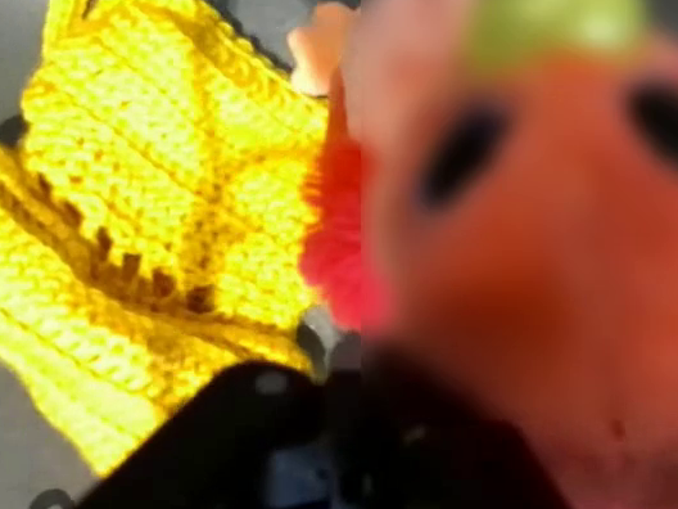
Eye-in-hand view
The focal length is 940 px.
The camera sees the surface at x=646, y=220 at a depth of 11.8cm.
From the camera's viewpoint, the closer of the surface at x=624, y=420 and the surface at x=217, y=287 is the surface at x=624, y=420.
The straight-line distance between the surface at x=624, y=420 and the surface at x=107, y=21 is 29.7cm.
